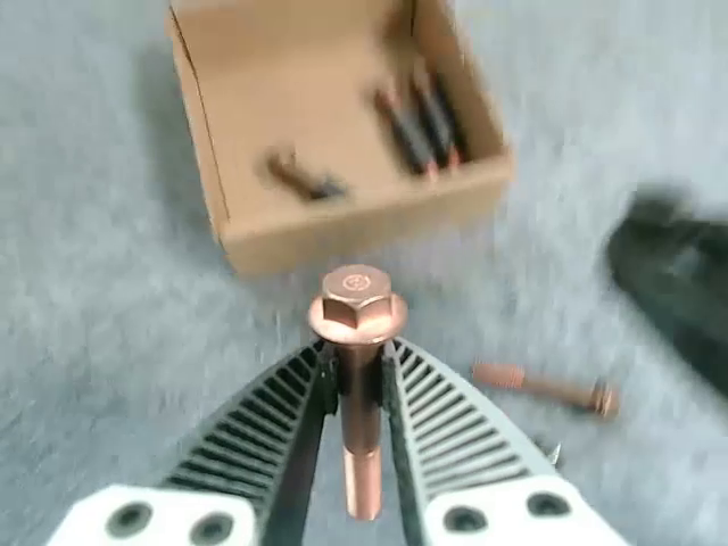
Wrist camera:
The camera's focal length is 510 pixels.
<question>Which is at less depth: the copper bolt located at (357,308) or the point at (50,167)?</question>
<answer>The copper bolt located at (357,308)</answer>
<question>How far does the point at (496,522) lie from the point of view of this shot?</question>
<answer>Approx. 73 mm</answer>
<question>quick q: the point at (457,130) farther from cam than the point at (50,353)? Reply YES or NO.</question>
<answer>YES</answer>
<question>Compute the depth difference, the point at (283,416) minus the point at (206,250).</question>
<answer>Approx. -191 mm</answer>
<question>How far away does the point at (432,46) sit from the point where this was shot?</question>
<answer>Approx. 320 mm</answer>
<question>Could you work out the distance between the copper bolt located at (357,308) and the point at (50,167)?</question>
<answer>Approx. 275 mm</answer>
